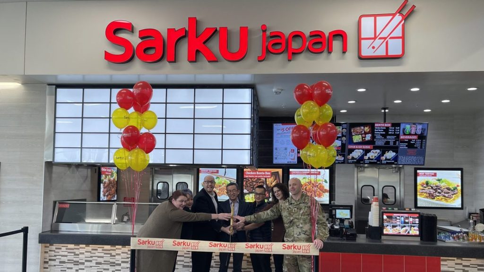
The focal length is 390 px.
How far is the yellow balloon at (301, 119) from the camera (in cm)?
506.2
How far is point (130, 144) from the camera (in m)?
5.08
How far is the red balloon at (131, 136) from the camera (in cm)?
501.2
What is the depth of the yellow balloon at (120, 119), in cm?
510.2
